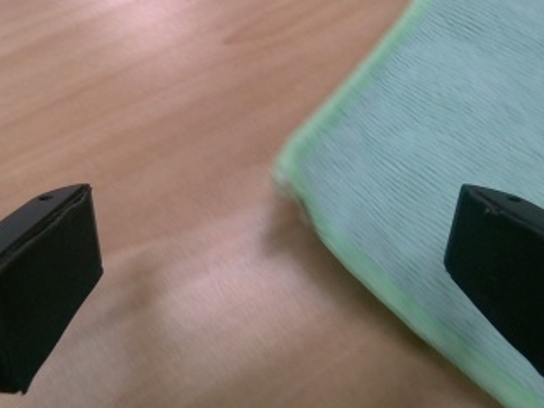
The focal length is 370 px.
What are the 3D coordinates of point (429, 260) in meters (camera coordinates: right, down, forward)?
(0.049, 0.018, 0.118)

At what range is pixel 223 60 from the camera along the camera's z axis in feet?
0.489

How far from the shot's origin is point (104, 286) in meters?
0.110

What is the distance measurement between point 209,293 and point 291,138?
0.062m

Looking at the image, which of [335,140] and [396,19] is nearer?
[335,140]

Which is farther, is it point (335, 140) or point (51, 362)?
point (335, 140)

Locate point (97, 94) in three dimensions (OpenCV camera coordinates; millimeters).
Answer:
(-68, -43, 139)

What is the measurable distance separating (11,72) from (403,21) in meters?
0.165

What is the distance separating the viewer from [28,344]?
0.062 metres

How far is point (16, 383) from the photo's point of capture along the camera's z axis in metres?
0.059

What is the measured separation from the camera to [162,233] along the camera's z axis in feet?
0.385

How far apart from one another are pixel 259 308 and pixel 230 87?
3.33 inches

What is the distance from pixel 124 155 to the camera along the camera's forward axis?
5.06 inches

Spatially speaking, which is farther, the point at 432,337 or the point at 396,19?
the point at 396,19

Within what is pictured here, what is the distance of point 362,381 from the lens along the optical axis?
103 millimetres

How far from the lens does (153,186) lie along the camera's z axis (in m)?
0.124

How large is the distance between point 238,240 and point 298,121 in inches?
2.01

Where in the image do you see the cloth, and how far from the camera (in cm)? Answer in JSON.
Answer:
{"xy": [487, 128], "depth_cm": 14.1}
